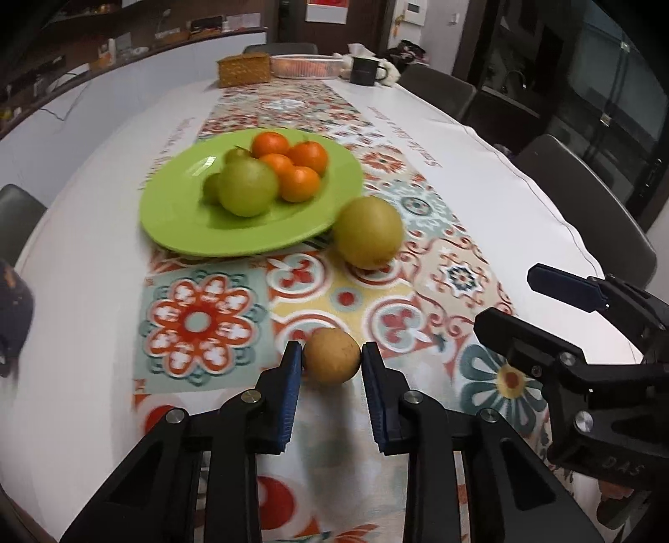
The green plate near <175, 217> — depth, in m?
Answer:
0.18m
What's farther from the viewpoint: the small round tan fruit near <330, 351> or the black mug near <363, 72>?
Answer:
The black mug
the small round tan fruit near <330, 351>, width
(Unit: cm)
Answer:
3cm
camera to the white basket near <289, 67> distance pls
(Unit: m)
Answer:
0.59m
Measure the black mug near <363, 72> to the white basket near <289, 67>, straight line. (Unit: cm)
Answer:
24cm
